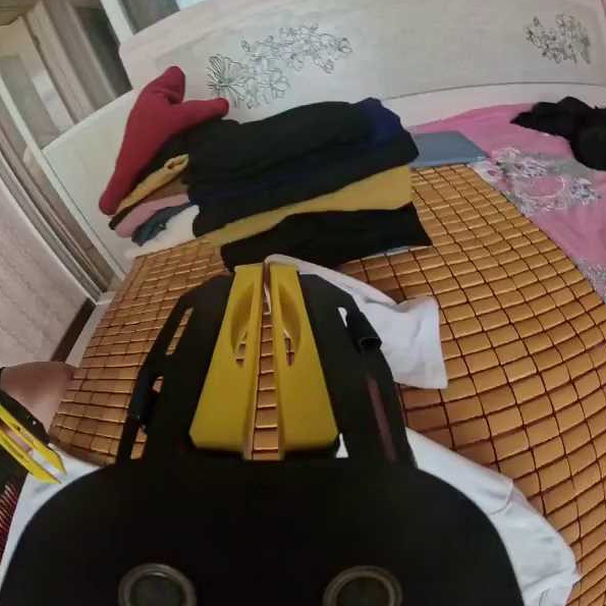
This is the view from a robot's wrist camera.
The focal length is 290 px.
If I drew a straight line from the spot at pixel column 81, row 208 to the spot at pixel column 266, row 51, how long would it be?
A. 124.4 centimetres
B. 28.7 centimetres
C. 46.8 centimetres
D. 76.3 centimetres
A.
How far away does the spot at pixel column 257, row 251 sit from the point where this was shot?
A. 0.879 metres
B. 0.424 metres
B.
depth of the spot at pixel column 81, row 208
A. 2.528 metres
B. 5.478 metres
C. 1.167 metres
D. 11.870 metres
C.
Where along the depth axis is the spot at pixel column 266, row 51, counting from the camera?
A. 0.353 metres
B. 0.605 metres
B.
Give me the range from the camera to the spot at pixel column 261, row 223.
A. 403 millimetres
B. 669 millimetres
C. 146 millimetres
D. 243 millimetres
A.
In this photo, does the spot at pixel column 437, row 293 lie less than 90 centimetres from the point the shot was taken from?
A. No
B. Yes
B.
